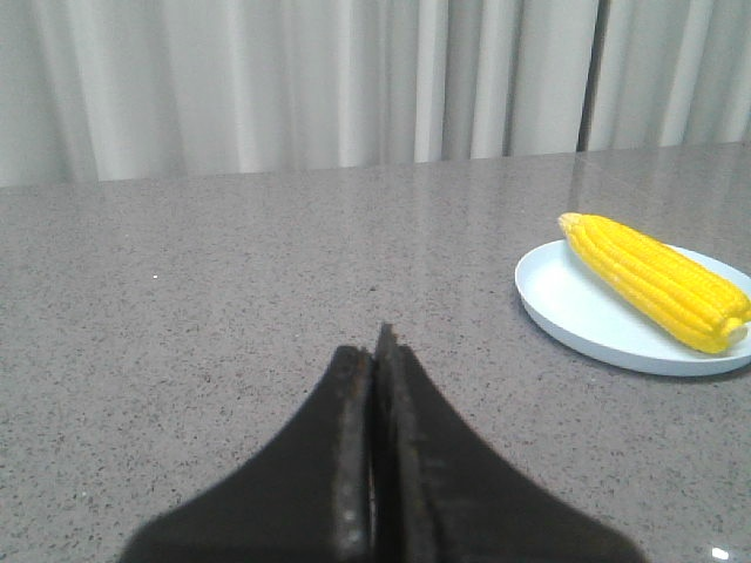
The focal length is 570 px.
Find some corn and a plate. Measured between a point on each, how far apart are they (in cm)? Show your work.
Corn: pixel (695, 304), depth ≈ 38.6 cm
Plate: pixel (567, 299), depth ≈ 45.5 cm
Offset across the image ≈ 6.2 cm
Depth offset = 45.5 - 38.6 = 6.9 cm
Total distance = √(offset across the image² + depth offset²) = √(6.2² + 6.9²) = 9.3 cm
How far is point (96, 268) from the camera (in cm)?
51.7
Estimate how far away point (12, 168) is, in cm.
70.6
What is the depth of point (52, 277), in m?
0.502
